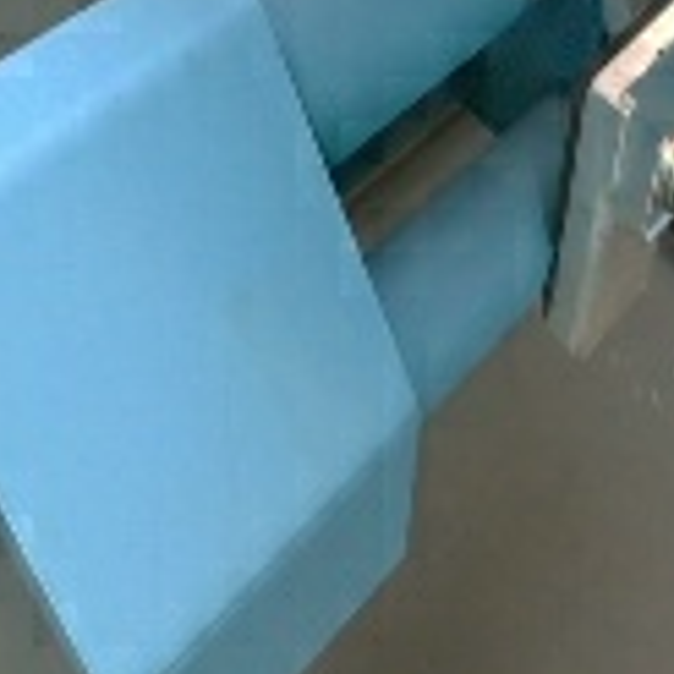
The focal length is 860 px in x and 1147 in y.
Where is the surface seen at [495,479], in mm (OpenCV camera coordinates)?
(56, 37, 297)

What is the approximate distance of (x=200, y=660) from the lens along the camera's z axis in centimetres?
9.6

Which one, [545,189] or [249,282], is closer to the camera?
[249,282]

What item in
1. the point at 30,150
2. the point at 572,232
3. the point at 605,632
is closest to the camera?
the point at 30,150

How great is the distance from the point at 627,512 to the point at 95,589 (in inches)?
9.18

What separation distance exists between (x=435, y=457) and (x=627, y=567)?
0.234ft

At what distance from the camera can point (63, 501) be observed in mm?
89

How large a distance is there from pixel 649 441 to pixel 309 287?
0.23 m

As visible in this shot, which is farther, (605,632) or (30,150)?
(605,632)

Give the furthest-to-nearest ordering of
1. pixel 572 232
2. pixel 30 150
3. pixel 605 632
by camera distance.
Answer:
pixel 605 632 > pixel 572 232 > pixel 30 150

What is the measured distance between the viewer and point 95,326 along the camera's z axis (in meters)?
0.09

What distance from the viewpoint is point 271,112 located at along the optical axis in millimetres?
101

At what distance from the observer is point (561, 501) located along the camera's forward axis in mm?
291

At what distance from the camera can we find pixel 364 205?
0.36 metres

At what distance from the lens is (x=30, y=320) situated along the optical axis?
8.9 cm

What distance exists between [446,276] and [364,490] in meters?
0.03

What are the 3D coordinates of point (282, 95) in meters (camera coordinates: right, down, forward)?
(-0.006, -0.021, 0.102)

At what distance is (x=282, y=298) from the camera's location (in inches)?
3.96

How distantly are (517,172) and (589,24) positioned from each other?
0.03 metres

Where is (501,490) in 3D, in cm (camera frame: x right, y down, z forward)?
(5.7, 4.0, 29.5)

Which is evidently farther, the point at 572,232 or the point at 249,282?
the point at 572,232

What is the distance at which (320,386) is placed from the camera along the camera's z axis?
4.06 inches
